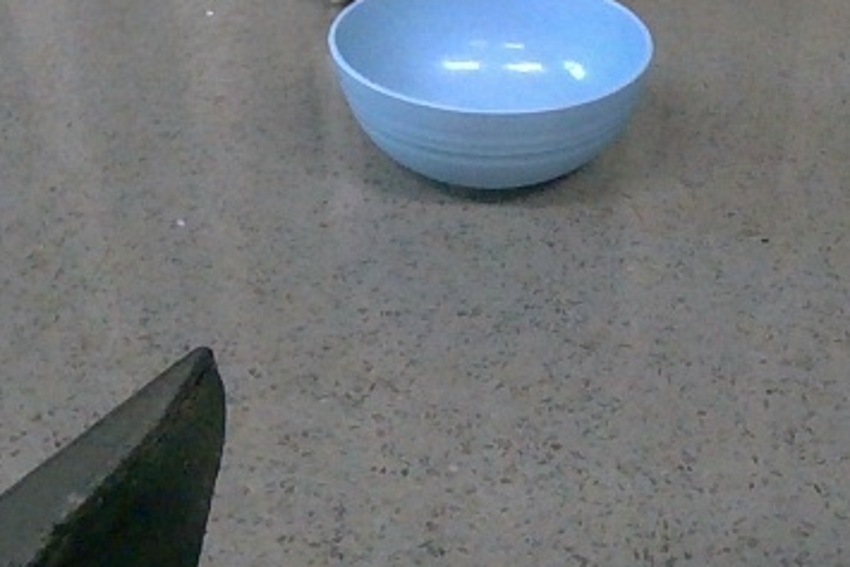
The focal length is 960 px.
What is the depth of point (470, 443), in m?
0.284
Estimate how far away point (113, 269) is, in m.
0.349
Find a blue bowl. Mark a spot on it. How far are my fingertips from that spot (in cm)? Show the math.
Where the fingertips would meet: at (607, 385), depth: about 10.2 cm
Blue bowl: at (489, 80), depth: about 45.9 cm
Ahead = object depth - fingertip depth = 45.9 - 10.2 = 35.7 cm
Right of the fingertips: about -2.5 cm
Down from the fingertips: about -7.1 cm
Total distance = sqrt(ahead^2 + right^2 + down^2) = sqrt(35.7^2 + (-2.5)^2 + (-7.1)^2) = 36.5 cm
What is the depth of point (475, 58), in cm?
46.3
